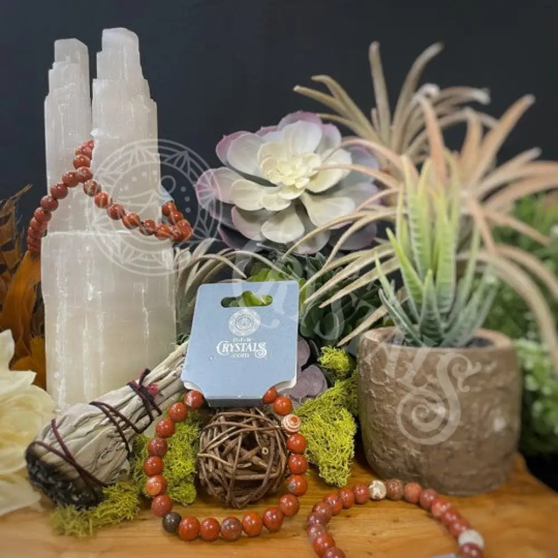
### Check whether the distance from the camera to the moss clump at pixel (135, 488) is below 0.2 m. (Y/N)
N

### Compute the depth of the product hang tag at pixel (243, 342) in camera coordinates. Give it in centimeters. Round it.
Approx. 38 cm

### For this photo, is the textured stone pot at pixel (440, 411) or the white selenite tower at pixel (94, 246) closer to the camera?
The textured stone pot

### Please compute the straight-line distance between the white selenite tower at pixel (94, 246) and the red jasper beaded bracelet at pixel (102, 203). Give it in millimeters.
Approx. 21 mm

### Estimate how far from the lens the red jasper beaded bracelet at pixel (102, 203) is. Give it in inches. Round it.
Approx. 16 in

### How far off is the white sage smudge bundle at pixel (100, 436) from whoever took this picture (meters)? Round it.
Approx. 0.35 m

